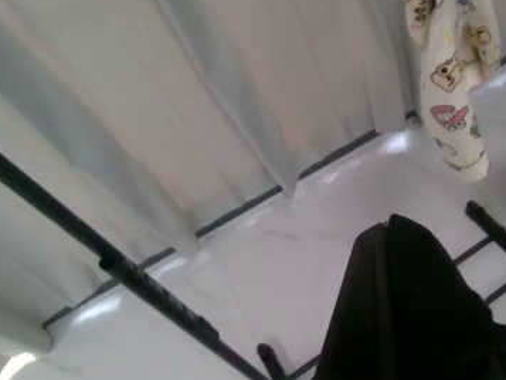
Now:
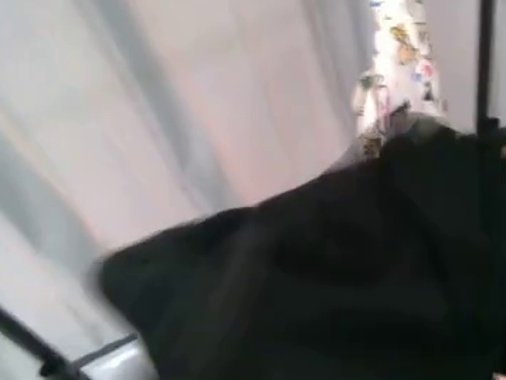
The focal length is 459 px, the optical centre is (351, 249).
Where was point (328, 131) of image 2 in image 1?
[354, 27]
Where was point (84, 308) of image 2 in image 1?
[122, 222]
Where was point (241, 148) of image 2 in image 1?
[265, 49]
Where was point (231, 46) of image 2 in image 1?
out of view
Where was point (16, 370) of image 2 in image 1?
[67, 284]
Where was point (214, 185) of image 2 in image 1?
[241, 92]
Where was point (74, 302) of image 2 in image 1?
[112, 217]
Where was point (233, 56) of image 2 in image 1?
out of view
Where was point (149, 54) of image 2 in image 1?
out of view
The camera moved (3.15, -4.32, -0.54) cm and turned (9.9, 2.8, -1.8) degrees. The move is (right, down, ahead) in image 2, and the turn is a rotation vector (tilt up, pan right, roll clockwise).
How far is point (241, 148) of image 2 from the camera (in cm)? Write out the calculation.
In image 1: (265, 49)
Lens distortion: small
With the camera's turn undone = (265, 49) rotated by (-9.9, -2.8, 1.8) degrees = (252, 133)
Shift in y = 133 - 148 = -15 px
Pixels from centre = 133 - 249 = -116 px
Depth = (focal length · move down - pixels from centre · move ahead) / shift = (459 · (-4.32) - (-116) · (-0.54)) / (-15) = (-1982.88 - 62.64) / (-15) = -2045.52 / (-15) = 136.4 cm
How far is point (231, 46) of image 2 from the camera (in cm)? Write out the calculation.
In image 1: out of view, so can't triangulate
Estimated depth ≈ 115.9 cm
